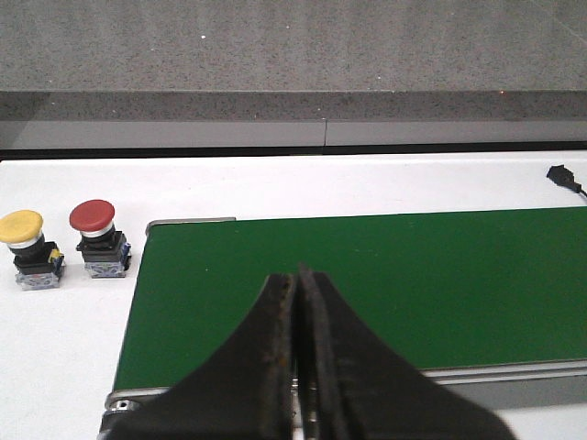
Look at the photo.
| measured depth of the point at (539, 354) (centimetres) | 31.5 |
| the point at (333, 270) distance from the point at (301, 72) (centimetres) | 29.2 |
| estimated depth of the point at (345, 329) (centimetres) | 8.3 |
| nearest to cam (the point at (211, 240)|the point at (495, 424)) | point at (495, 424) |
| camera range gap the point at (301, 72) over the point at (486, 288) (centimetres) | 20.6 |
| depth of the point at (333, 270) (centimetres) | 36.9 |
